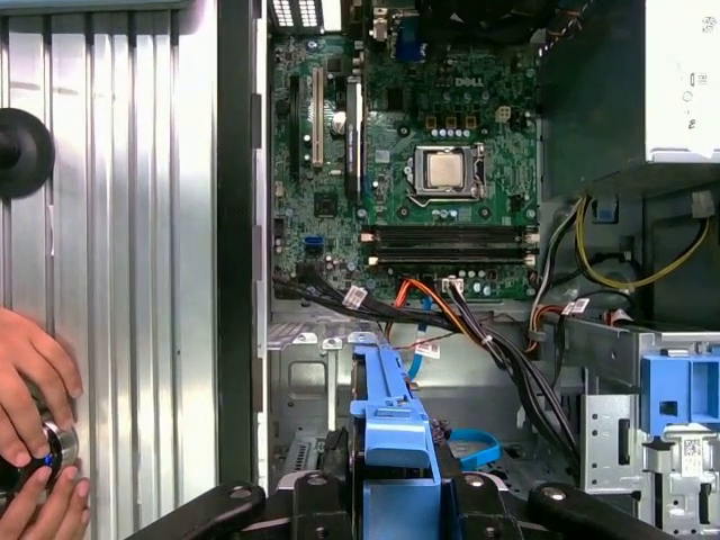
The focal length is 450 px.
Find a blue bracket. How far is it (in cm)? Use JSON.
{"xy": [401, 509], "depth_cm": 11.8}
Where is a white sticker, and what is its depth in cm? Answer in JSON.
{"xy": [356, 295], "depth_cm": 33.6}
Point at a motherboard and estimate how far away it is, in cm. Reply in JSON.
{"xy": [403, 163], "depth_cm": 40.9}
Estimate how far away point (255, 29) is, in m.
0.256
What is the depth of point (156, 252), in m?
0.424
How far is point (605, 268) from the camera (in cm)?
42.2
